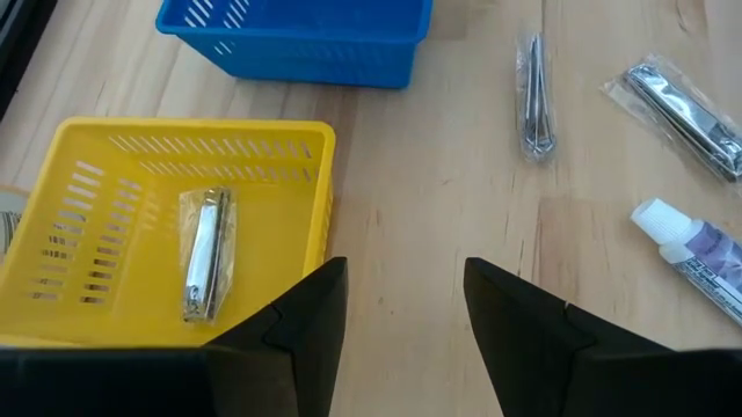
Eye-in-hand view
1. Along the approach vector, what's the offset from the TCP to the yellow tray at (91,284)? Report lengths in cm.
8.6 centimeters
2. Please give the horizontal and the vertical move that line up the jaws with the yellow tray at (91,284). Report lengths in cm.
left 17.1 centimeters; down 5.5 centimeters
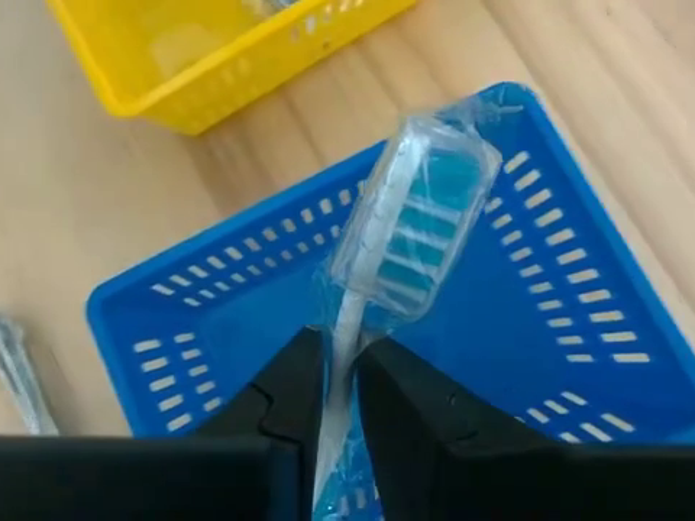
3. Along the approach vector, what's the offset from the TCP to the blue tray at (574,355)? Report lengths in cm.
5.2 centimeters
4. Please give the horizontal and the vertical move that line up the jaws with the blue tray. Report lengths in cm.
right 8.9 centimeters; down 3.6 centimeters
